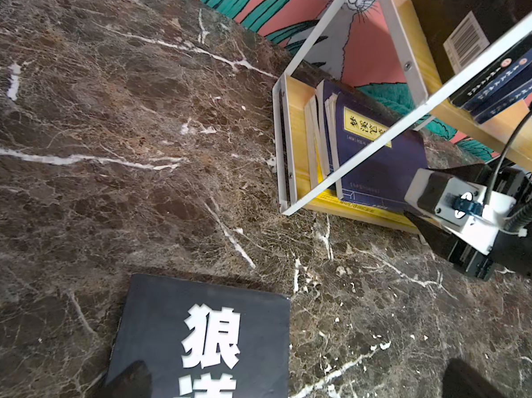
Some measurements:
<question>If the picture were gradually cropped from its left side, which of the navy book located at [206, 334] or the yellow label located at [361, 126] would survive longer?</question>
<answer>The yellow label</answer>
<question>If a bug swapped left and right in a detector, which object would it wrongly call the right one, the navy book located at [206, 334] or the yellow label located at [361, 126]?</question>
<answer>The navy book</answer>
